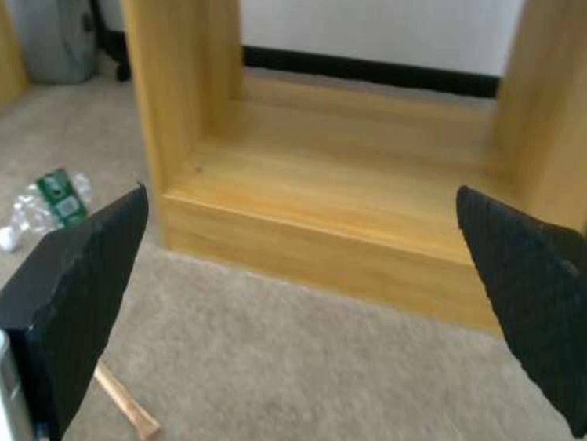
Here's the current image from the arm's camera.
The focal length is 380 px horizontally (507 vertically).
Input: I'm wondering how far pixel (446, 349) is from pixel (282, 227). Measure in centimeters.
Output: 26 cm
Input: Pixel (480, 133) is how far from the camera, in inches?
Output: 29 in
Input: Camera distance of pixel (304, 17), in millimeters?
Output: 1050 mm
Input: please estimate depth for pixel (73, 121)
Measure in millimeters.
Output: 929 mm
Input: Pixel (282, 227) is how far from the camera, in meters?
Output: 0.56 m
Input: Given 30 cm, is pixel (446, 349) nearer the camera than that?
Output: no
